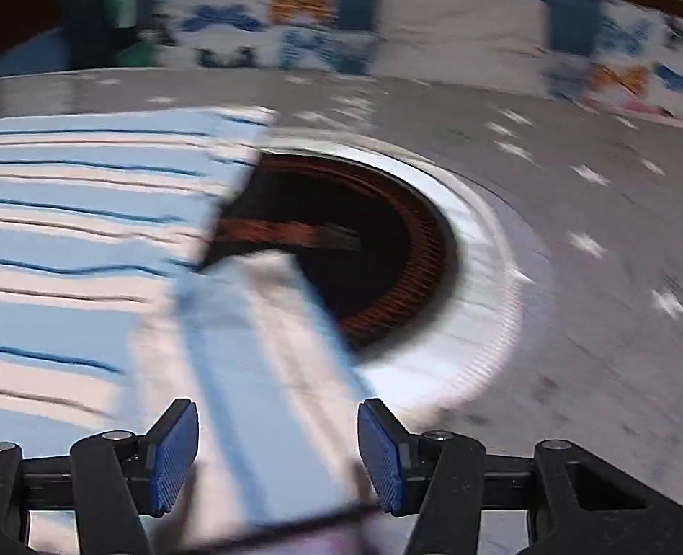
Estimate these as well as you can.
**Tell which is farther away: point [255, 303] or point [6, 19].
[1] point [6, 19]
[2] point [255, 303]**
[1] point [6, 19]

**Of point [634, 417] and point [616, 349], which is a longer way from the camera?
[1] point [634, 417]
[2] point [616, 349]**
[2] point [616, 349]

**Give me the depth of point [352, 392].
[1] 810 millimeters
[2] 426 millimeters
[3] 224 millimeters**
[3] 224 millimeters

